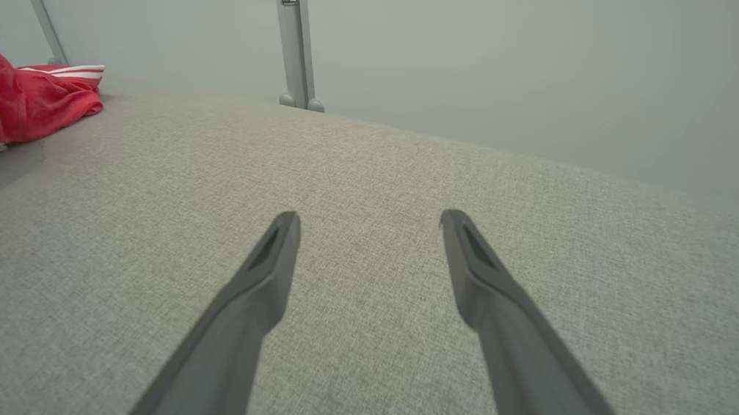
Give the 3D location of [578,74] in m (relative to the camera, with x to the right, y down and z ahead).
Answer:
(0.281, -0.178, 0.483)

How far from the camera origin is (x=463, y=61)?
54.5 centimetres

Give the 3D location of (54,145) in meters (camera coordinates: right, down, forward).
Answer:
(-0.270, -0.053, 0.296)

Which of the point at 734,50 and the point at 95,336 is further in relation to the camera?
the point at 734,50

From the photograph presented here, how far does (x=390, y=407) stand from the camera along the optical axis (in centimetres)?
13.2

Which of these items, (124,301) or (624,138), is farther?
(624,138)

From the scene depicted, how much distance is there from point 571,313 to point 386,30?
1.733 feet

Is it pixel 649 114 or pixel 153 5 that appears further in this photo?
pixel 153 5

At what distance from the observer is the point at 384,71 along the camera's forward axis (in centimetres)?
61.3

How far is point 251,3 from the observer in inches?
25.47

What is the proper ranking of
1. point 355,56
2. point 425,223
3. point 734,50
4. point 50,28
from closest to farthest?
1. point 425,223
2. point 734,50
3. point 355,56
4. point 50,28

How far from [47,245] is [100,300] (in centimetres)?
6.7

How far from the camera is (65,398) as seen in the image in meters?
0.135

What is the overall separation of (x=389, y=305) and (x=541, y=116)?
0.476 m

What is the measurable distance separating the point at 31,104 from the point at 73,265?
217mm

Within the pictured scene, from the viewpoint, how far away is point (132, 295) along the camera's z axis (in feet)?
0.559

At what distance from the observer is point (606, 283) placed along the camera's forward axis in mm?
181

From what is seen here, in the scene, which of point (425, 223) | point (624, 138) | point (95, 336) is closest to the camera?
point (95, 336)

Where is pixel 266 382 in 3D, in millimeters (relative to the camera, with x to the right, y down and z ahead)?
(-38, 66, 138)

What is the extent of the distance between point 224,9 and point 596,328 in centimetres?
77.4

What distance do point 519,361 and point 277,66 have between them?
73.5cm

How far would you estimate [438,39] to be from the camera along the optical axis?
0.543 m

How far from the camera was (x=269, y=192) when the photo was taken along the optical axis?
0.236 metres
